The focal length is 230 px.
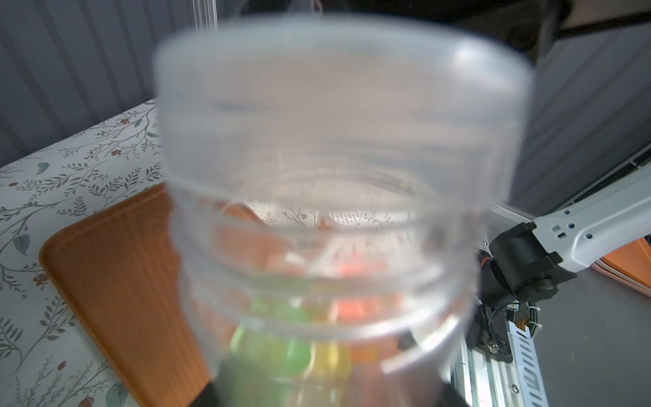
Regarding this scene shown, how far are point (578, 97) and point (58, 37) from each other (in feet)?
3.038

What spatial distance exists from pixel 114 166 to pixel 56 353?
273 millimetres

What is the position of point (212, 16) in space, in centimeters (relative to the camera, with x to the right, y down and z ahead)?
(-28.6, -43.9, 57.4)

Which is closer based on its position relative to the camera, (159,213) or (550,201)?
(159,213)

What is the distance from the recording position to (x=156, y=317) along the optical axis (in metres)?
0.276

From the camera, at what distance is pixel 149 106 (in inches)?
20.11

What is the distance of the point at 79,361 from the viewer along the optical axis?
0.239 metres

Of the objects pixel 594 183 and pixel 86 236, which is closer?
pixel 86 236

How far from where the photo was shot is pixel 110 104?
1.514 ft

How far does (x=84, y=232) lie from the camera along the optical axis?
1.028 ft

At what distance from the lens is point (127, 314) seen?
0.269 metres

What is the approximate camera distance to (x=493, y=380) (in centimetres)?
33.4

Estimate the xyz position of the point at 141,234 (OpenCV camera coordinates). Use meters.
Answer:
(-0.267, 0.043, 0.332)

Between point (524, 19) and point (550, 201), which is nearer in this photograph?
point (524, 19)

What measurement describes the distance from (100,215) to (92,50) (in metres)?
0.291

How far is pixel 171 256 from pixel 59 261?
0.121m

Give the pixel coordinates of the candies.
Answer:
[317,338]

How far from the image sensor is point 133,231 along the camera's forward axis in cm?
33.1
